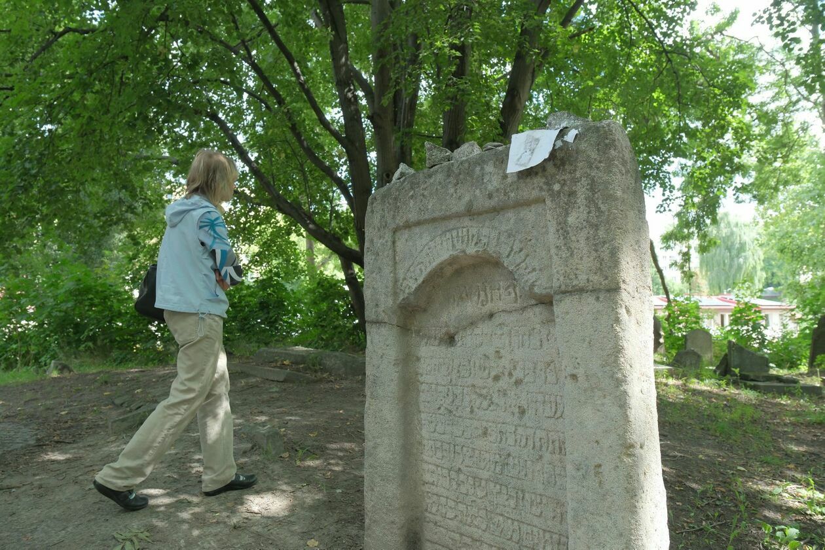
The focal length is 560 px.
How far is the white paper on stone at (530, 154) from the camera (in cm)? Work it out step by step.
Opposite edges: (506, 173), (559, 129)
Real size ≈ 27.6 cm
Size in the image = √((559 − 506)² + (173 − 129)²) = 69 px
Distance from the camera = focal length × real size ÷ size in the image = 560 × 27.6 ÷ 69 = 224.0 cm
